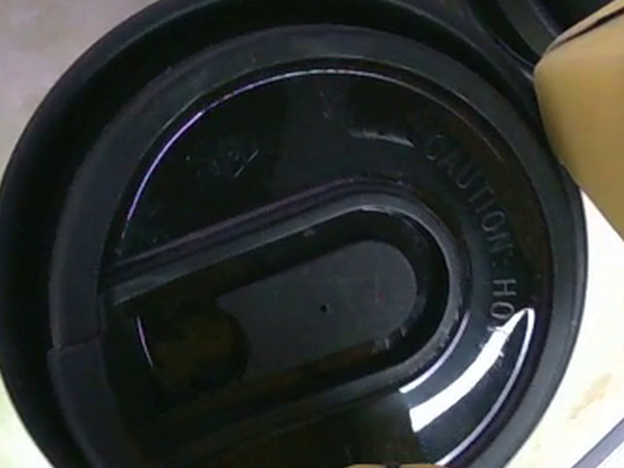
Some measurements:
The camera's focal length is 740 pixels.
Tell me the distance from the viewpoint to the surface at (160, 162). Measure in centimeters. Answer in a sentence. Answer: The surface at (160, 162) appears at a camera distance of 9.6 cm.
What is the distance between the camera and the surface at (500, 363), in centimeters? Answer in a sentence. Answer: The camera's distance to the surface at (500, 363) comes out to 10.7 cm.
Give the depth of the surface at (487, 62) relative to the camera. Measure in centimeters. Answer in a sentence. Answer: The depth of the surface at (487, 62) is 10.7 cm.
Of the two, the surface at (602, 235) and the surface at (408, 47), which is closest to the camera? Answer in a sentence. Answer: In the comparison between the surface at (602, 235) and the surface at (408, 47), the closer to the camera is the surface at (408, 47).
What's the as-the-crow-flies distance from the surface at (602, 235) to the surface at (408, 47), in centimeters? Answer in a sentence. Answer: Taking depth into account, the surface at (602, 235) and the surface at (408, 47) are 16.6 cm apart.
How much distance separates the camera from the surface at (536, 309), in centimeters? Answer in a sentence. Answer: The surface at (536, 309) lies at roughly 10.7 cm from the camera.
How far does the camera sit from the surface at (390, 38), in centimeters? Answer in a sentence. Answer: The estimated depth of the surface at (390, 38) from the camera is 10.1 cm.
